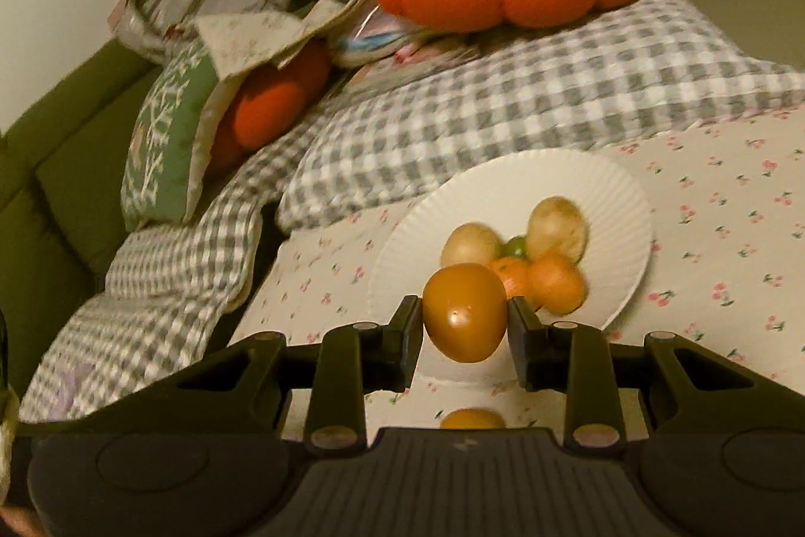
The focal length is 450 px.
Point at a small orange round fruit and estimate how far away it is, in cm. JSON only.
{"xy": [558, 284], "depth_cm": 25.0}
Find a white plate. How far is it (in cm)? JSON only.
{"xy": [498, 193], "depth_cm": 37.2}
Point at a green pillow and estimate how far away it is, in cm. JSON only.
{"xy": [184, 109], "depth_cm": 53.5}
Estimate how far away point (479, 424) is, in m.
0.23
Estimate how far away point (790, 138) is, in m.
0.30
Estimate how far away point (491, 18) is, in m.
0.47
